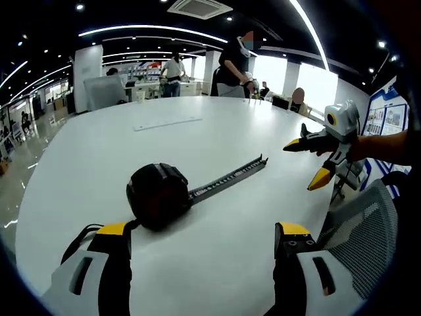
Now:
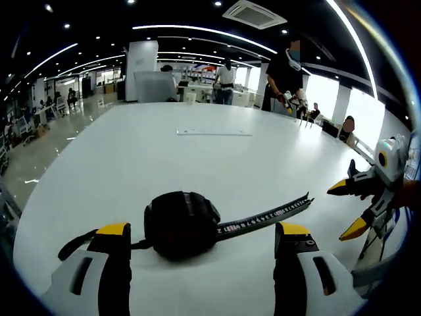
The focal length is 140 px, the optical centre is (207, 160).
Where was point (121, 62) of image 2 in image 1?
[68, 73]
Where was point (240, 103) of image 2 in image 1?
[188, 93]
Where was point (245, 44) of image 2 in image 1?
[190, 35]
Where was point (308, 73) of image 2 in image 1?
[255, 55]
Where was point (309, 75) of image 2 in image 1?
[256, 56]
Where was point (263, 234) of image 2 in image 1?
[228, 193]
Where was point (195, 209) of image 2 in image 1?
[166, 172]
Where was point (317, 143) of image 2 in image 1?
[267, 117]
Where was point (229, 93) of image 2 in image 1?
[177, 86]
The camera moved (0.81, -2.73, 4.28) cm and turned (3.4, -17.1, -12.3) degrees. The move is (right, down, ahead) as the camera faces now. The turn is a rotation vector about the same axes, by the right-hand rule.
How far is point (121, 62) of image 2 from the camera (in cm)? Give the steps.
Same point in image 1: (68, 73)
Lens distortion: too large to triangulate
Estimated depth ≈ 353.2 cm
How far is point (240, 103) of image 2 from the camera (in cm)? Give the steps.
Same point in image 1: (188, 93)
Lens distortion: too large to triangulate
Estimated depth ≈ 341.6 cm
